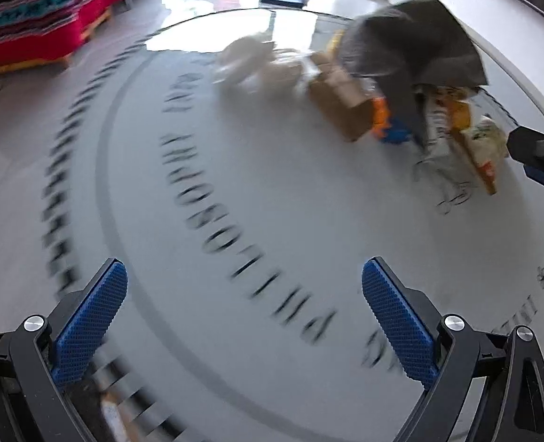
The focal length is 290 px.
distance to the limp dark-grey plastic bag at (419, 43) minus distance to the smooth grey mat at (198, 179)	5 centimeters
farther from camera (the surface at (122, 136) vs the surface at (136, 89))	the surface at (136, 89)
the smooth grey mat at (198, 179) ↔ the brown cardboard box at (343, 99) distance	15 centimeters
the brown cardboard box at (343, 99) depth from viewpoint	24 centimeters
the printed yellow snack packet at (480, 142) depth (from camera)	24 centimeters
nearer to lens (the surface at (34, 258) / the surface at (154, 127))	the surface at (154, 127)
the surface at (224, 225) camera distance	20 centimeters
camera range to the surface at (458, 293)	20 centimeters
